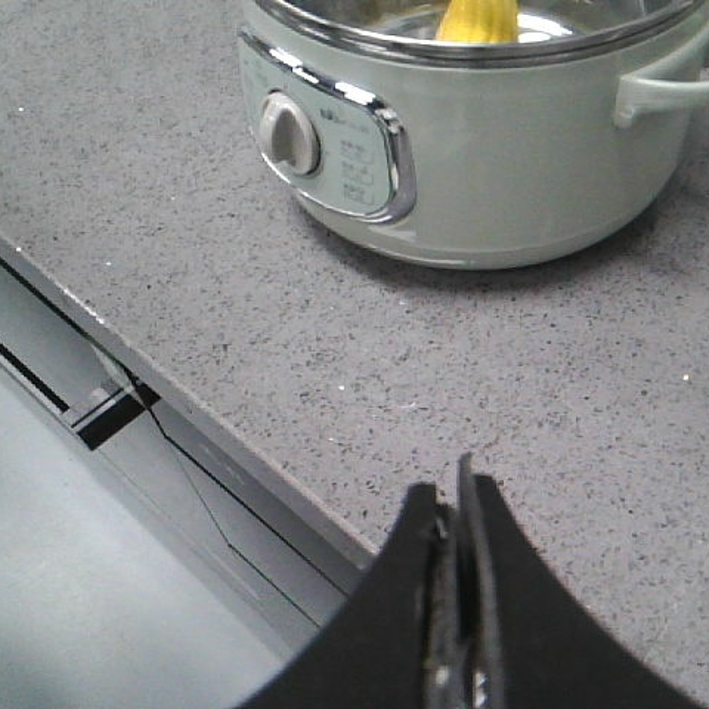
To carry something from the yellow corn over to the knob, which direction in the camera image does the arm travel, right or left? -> left
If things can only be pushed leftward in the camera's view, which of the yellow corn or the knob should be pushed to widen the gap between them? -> the knob
